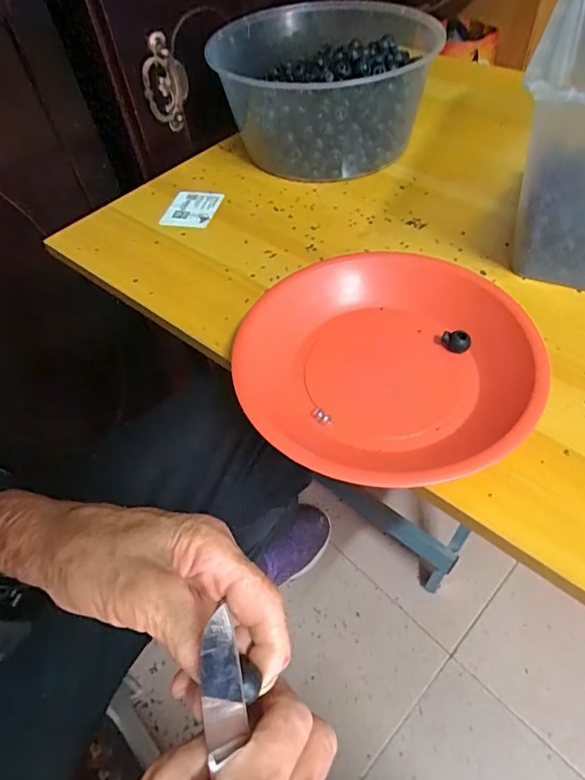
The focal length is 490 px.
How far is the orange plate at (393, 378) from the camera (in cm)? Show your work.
Edges: (231, 370), (549, 370)
Physical span ~ 21.2 cm
Span in the image = 549 - 231 = 318 px
Depth = focal length * physical span / span in the image = 490 * 21.2 / 318 = 32.7 cm
